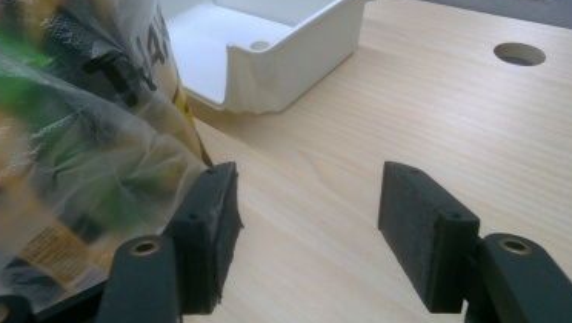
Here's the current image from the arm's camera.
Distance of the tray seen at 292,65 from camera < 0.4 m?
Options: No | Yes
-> Yes
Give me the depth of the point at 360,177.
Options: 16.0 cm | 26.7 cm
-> 26.7 cm
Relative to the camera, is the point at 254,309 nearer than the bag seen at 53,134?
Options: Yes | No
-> No
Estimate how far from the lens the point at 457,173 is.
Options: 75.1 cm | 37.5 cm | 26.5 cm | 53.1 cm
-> 26.5 cm
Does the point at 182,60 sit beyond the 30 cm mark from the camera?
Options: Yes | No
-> Yes
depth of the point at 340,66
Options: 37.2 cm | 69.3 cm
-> 37.2 cm
